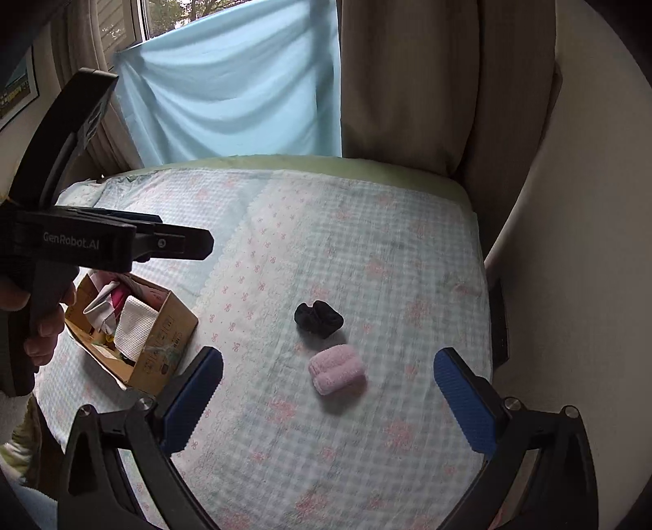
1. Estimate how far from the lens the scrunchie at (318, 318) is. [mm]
That's 355 mm.
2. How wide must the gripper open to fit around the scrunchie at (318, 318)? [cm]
Best guess: 5.1 cm.
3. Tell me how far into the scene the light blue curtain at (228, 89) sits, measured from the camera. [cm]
Somewhere near 74.1 cm.
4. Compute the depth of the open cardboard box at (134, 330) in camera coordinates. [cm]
34.2 cm or so.
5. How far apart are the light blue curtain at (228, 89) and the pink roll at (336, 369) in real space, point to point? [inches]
42.1 in
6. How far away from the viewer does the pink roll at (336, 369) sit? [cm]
I'd say 30.4 cm.
